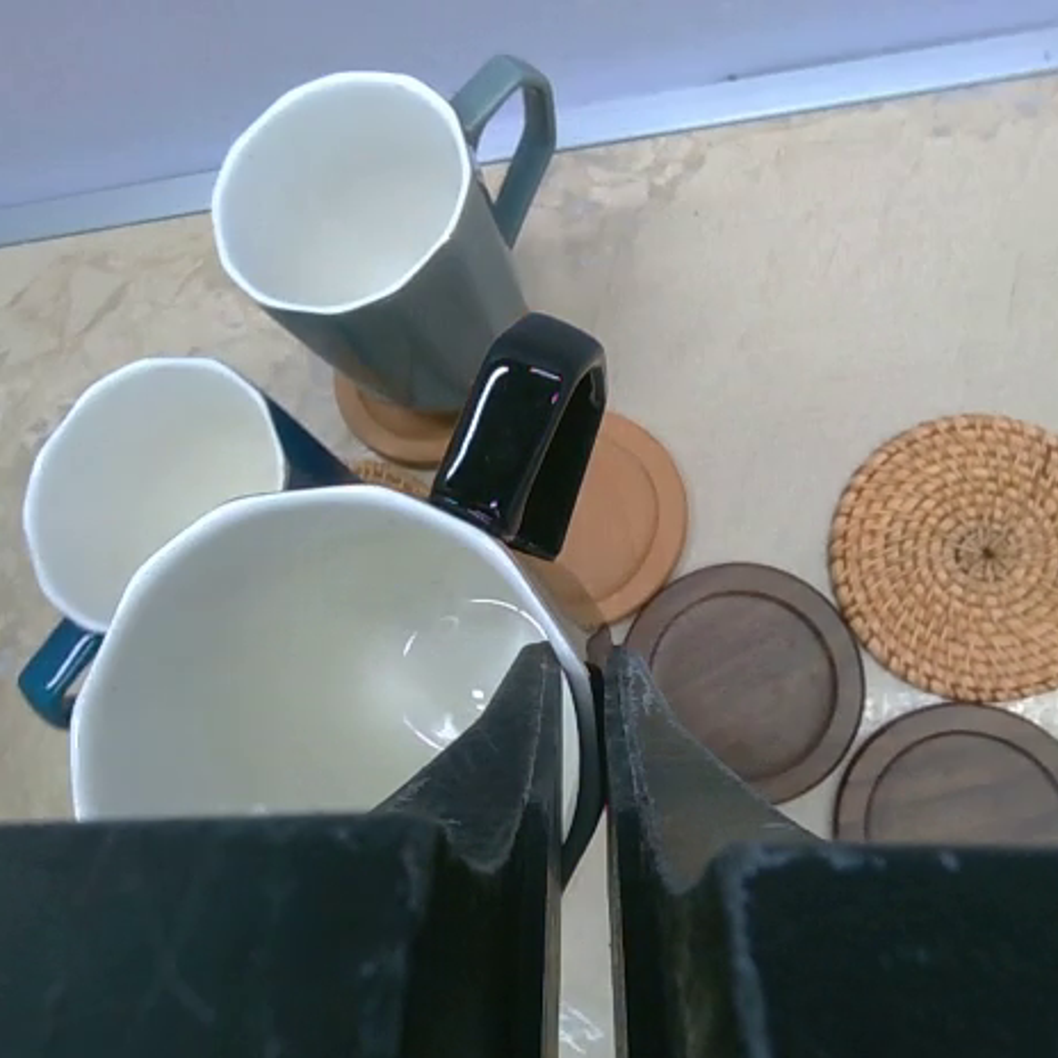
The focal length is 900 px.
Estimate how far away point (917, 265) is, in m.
0.359
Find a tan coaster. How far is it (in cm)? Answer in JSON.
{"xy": [411, 438], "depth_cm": 37.2}
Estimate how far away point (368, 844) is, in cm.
3.4
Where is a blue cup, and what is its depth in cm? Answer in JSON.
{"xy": [169, 438], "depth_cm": 27.6}
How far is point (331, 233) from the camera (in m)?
0.295
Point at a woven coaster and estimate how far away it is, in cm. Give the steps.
Pixel: (979, 534)
Edges: (982, 416), (982, 701)
Size in pixels = 701 - 416 = 285 px
Real size ≈ 10.7 cm
Distance = focal length · real size / size in pixels = 900 · 10.7 / 285 = 33.8 cm
